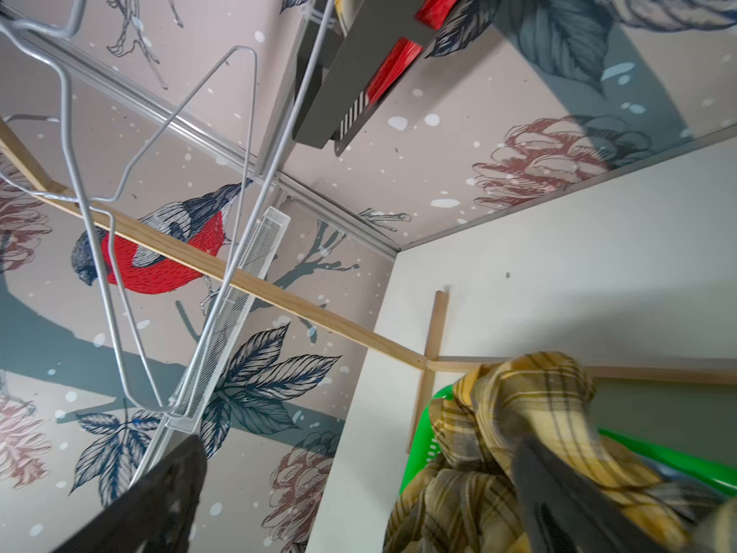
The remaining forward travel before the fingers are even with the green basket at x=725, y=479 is 5.0cm.
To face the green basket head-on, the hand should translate 21.3cm right and 9.2cm down.
